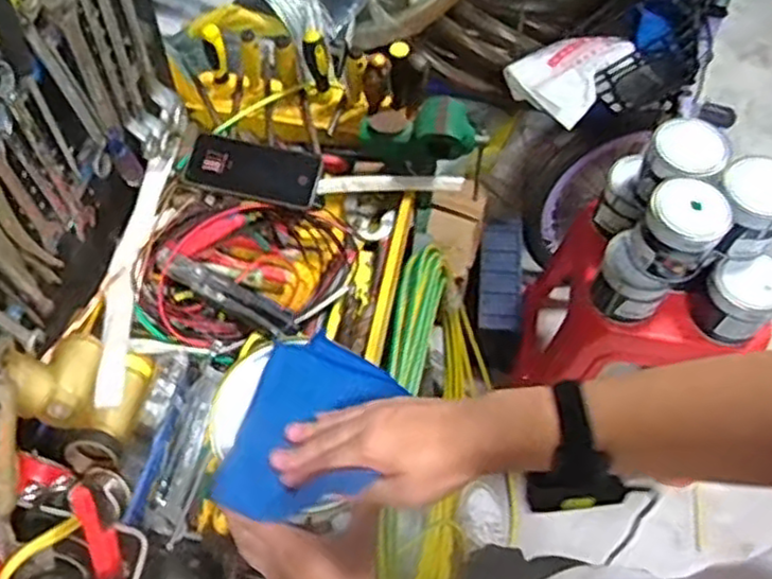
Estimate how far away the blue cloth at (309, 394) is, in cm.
59.2
